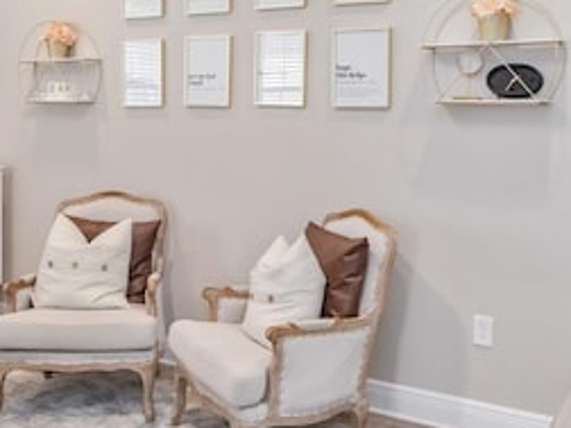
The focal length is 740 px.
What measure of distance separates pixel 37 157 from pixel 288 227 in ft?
5.93

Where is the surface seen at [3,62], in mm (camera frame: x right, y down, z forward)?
(-1745, -947, 4586)

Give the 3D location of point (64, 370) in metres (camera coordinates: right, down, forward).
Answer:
(-0.95, 0.66, 3.37)

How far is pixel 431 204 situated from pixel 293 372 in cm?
94

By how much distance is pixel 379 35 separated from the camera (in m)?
3.22

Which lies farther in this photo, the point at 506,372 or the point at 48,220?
the point at 48,220

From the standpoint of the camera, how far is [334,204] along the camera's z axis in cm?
345

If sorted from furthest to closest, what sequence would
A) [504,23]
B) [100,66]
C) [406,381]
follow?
[100,66], [406,381], [504,23]

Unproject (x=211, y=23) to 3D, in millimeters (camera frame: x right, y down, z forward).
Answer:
(-377, -978, 3738)

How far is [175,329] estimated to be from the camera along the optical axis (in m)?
3.27

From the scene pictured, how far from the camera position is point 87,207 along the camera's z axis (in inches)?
162

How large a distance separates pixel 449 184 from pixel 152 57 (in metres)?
1.77

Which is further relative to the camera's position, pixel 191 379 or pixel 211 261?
pixel 211 261

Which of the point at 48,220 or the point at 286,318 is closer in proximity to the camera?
the point at 286,318

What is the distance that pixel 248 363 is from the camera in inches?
112

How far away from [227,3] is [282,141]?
2.49 feet

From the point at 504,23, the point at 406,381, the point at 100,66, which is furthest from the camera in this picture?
the point at 100,66

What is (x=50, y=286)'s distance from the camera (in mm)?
3611

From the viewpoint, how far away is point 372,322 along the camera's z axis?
2992mm

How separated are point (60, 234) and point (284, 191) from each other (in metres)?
1.14

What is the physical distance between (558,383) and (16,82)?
3451 mm

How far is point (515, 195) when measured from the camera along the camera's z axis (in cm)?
301

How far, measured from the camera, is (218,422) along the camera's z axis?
11.0ft
